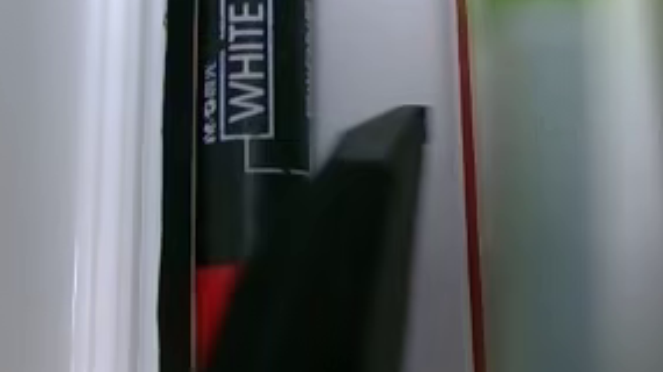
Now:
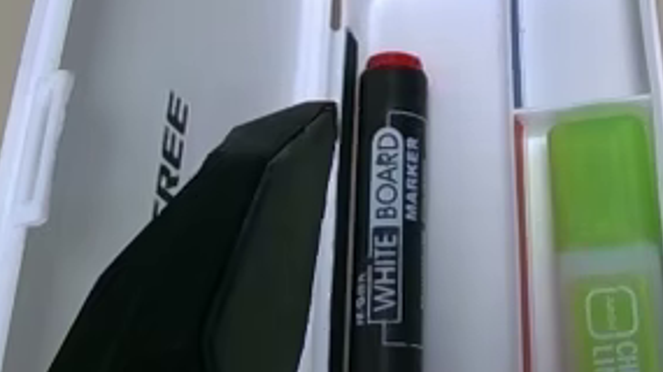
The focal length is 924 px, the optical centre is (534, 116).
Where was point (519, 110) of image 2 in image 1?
out of view
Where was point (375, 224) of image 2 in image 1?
out of view
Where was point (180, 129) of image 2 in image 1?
out of view
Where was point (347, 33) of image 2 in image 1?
out of view
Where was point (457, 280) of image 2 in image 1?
[361, 72]
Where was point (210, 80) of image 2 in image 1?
out of view
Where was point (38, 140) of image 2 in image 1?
out of view
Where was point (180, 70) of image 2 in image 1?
out of view
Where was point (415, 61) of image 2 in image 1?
out of view
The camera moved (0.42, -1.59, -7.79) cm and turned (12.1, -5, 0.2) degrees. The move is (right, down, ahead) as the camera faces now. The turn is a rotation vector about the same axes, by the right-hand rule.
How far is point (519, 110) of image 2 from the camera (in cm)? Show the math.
Same point in image 1: out of view, so can't triangulate
Estimated depth ≈ 24.7 cm
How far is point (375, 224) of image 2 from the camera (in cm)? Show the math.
Same point in image 1: out of view, so can't triangulate
Estimated depth ≈ 22.5 cm
